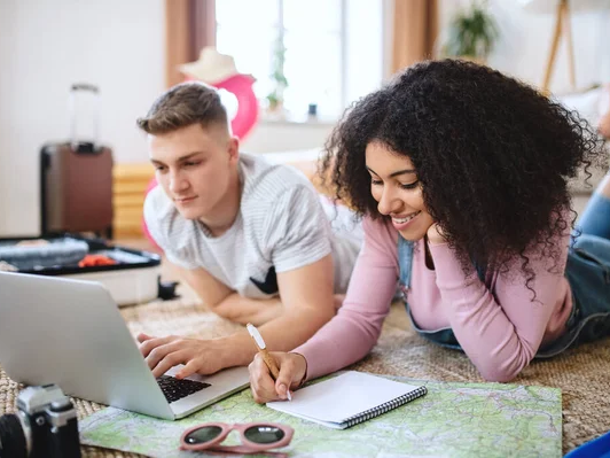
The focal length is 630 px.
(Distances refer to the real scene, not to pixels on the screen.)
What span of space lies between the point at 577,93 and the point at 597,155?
1857 mm

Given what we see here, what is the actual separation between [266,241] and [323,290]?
0.53 ft

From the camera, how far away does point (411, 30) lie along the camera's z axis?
14.5 feet

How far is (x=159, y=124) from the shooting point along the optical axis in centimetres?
128

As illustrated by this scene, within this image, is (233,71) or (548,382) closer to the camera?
(548,382)

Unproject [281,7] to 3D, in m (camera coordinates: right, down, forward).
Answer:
(-0.16, -1.54, 4.40)

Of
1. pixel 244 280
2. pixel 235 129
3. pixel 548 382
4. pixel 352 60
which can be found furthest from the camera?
pixel 352 60

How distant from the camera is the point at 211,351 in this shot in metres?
1.00

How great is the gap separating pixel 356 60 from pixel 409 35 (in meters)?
0.45

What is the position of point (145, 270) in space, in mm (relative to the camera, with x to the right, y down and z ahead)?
(-463, 120, 1830)

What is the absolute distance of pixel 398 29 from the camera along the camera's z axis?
14.6ft

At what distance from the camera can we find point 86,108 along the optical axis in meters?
3.87

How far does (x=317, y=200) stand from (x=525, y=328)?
0.55m

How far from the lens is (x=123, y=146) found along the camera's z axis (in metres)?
3.98

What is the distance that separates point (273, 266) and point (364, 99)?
52 centimetres

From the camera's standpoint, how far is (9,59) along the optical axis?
3.61m

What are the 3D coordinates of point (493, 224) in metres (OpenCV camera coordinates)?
(0.28, -0.01, 0.95)

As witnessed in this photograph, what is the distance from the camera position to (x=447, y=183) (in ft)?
3.01

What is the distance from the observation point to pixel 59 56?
12.3 feet

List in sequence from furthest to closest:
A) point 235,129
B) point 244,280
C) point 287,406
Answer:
point 235,129, point 244,280, point 287,406

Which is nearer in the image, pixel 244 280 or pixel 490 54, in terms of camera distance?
pixel 244 280

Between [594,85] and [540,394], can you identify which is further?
[594,85]

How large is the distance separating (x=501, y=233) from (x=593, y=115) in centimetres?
160
